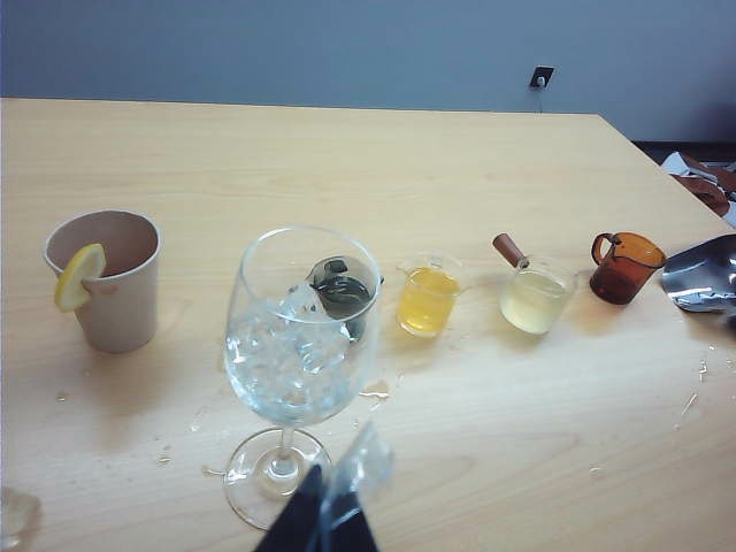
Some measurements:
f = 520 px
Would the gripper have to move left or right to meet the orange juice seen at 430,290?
Right

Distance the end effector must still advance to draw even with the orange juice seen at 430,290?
About 13.7 inches

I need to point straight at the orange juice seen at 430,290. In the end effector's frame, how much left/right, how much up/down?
Right 2.1 inches, down 6.4 inches

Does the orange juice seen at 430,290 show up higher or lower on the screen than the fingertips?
Higher

